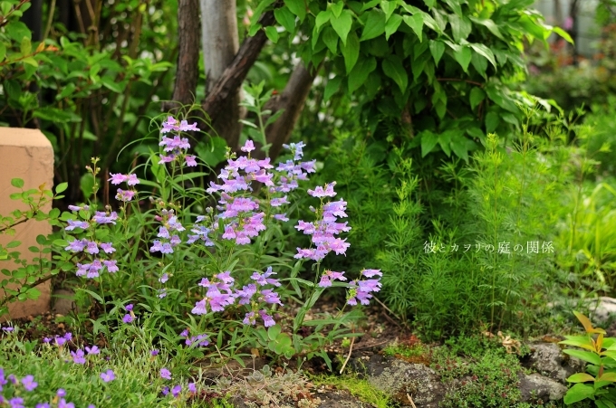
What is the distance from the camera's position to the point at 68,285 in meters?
3.15

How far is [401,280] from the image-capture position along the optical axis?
9.66ft

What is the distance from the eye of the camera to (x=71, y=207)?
7.70 feet

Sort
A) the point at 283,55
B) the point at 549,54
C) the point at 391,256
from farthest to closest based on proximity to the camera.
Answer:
1. the point at 549,54
2. the point at 283,55
3. the point at 391,256

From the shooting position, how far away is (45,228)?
2.95 metres

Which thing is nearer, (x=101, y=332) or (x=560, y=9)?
(x=101, y=332)

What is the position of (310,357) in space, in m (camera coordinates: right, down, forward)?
(0.01, 0.58, 2.64)

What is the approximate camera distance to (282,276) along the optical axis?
10.7 ft

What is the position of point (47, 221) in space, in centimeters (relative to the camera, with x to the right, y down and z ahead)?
(-108, 7, 292)

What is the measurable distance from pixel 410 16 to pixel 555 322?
4.81 ft

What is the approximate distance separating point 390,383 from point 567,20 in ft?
27.6

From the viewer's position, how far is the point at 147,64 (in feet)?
11.6

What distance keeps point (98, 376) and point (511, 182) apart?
1.80 meters

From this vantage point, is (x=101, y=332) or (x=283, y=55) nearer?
(x=101, y=332)

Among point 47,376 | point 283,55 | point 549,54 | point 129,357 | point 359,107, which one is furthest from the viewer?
point 549,54

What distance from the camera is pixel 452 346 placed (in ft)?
9.41

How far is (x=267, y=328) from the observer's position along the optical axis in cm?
275

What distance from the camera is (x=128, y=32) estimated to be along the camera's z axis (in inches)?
172

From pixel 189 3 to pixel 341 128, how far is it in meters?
1.21

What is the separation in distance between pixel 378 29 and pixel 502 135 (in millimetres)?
907

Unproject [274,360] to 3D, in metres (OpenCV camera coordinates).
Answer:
(-0.13, 0.58, 2.61)

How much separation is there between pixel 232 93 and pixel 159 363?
1573 millimetres
